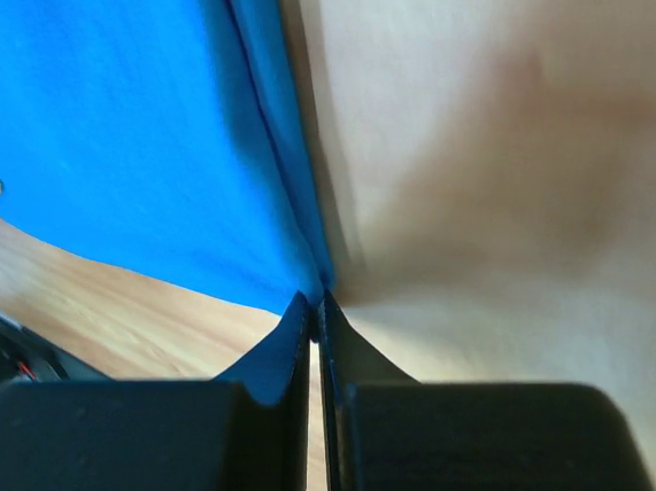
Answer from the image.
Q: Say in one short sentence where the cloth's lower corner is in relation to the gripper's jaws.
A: The cloth's lower corner is at the tips of the gripper's jaws.
Q: Measure how much further back point <0, 296> is relative to point <651, 20>. (Unit: mm) Number only.
A: 325
Q: which one is more distant point <530, 88> or the fabric at <107, 117>
A: fabric at <107, 117>
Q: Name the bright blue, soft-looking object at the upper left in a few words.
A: a piece of cloth
Q: Compare point <270, 274> with point <29, 193>: which one is closer to the camera?
A: point <270, 274>
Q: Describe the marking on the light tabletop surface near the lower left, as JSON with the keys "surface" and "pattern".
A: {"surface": "light tabletop", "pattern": "wood grain"}
